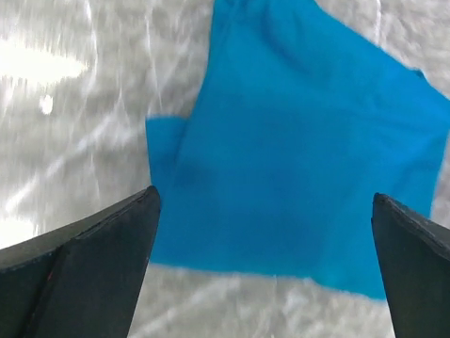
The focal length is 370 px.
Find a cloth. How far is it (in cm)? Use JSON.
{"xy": [311, 122], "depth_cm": 27.9}
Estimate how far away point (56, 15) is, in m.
0.215
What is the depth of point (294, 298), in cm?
32.6
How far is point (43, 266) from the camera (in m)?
0.078
